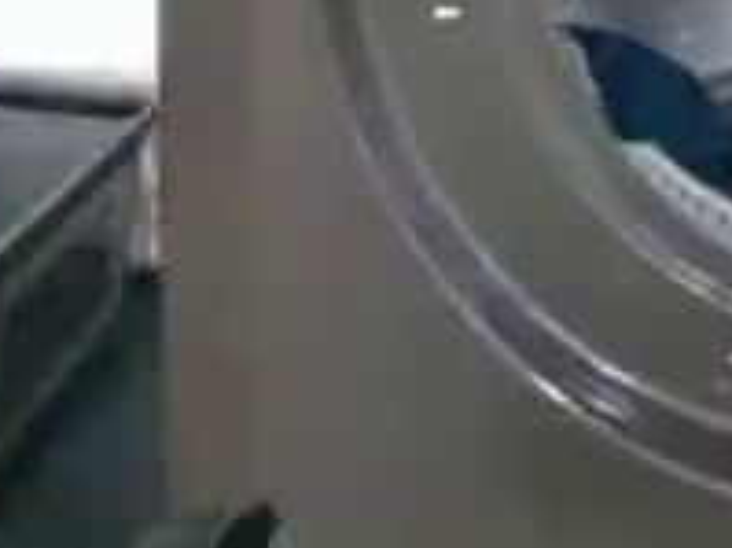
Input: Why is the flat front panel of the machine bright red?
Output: It isn't red; it's greyish-brown.
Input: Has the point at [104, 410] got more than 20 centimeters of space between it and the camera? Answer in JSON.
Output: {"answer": false}
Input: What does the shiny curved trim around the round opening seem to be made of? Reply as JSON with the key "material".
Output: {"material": "metal or shiny plastic"}
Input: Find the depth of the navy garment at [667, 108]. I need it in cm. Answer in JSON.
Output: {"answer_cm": 8.4}
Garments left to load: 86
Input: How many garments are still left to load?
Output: 86 garments
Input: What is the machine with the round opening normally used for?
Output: It is normally used for washing or drying laundry.
